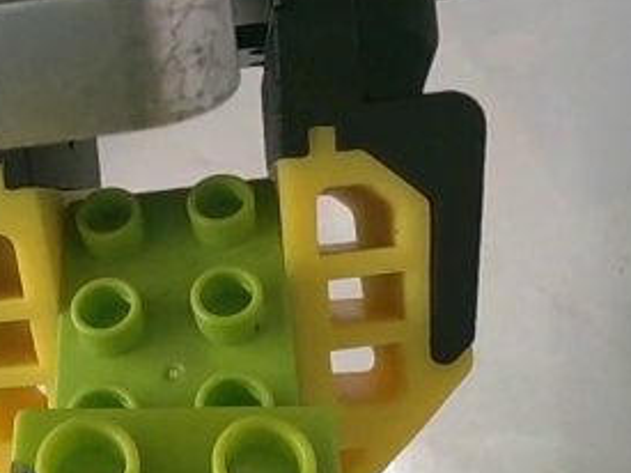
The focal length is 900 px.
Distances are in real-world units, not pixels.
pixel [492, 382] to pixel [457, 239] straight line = 14.3 centimeters
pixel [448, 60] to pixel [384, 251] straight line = 21.3 centimeters
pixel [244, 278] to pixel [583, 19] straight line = 22.5 centimeters
